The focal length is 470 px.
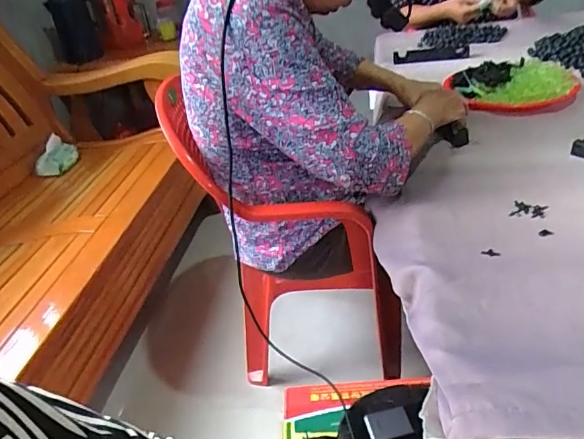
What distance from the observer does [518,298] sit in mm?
509

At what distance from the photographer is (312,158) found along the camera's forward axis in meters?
0.698

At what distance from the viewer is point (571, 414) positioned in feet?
1.286

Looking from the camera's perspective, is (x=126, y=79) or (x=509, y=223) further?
(x=126, y=79)

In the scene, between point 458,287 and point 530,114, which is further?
point 530,114

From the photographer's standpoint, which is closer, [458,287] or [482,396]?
[482,396]

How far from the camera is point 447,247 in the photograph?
0.607m

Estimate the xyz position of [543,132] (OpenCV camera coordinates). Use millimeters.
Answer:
(447, -155, 833)

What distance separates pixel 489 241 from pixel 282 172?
1.177ft

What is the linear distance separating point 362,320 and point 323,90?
75.0 centimetres

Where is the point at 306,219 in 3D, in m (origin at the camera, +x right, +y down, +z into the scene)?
(0.025, 0.001, 0.835)

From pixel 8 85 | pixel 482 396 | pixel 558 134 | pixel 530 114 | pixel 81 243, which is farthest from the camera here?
pixel 8 85

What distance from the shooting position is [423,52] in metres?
1.420

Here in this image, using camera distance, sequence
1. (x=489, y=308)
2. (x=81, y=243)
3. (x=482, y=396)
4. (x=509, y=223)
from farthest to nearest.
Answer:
1. (x=81, y=243)
2. (x=509, y=223)
3. (x=489, y=308)
4. (x=482, y=396)

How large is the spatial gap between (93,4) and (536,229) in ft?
7.398

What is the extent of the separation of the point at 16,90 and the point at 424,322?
1.729 meters

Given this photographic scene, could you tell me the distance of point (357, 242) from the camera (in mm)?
836

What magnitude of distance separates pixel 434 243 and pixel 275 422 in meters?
0.666

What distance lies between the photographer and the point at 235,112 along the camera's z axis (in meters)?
0.718

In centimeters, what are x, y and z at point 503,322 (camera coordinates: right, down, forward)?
(22.1, 10.8, 48.9)

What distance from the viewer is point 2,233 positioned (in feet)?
4.218

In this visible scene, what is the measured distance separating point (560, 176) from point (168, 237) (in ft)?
3.717

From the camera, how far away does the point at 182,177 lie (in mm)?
1535
